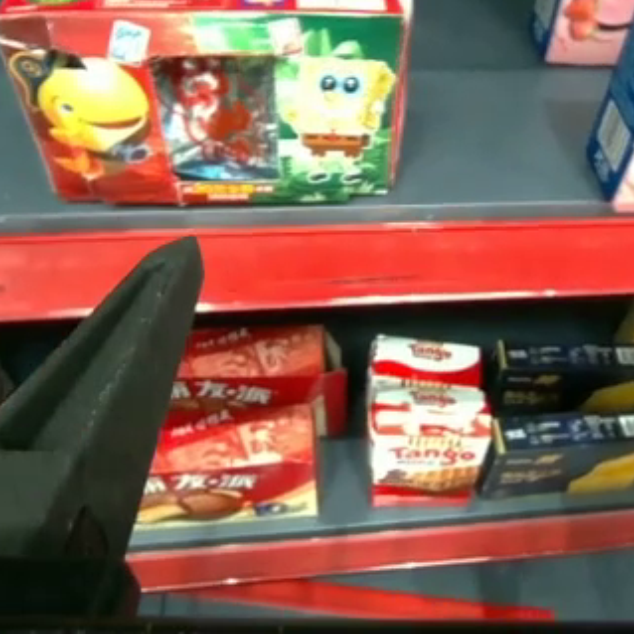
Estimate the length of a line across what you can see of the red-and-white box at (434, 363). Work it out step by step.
Actual size ≈ 9.9 cm
Edges: (370, 363), (479, 363)
Size in pixels = 479 − 370 = 109 px
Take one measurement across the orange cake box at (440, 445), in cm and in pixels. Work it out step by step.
Actual size ≈ 10.2 cm
Edges: (370, 445), (487, 445)
Size in pixels = 487 − 370 = 117 px
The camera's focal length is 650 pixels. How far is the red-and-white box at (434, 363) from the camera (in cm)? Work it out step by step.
Depth = focal length × actual size / size in pixels = 650 × 9.9 / 109 = 59.0 cm
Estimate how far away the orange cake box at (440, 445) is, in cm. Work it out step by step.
Depth = focal length × actual size / size in pixels = 650 × 10.2 / 117 = 56.7 cm
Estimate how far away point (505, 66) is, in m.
0.432
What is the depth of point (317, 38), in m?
0.254
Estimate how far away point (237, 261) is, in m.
0.316
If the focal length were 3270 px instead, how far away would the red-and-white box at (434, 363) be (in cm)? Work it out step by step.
Depth = focal length × actual size / size in pixels = 3270 × 9.9 / 109 = 297.0 cm
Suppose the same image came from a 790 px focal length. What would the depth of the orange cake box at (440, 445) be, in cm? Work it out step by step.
Depth = focal length × actual size / size in pixels = 790 × 10.2 / 117 = 68.9 cm
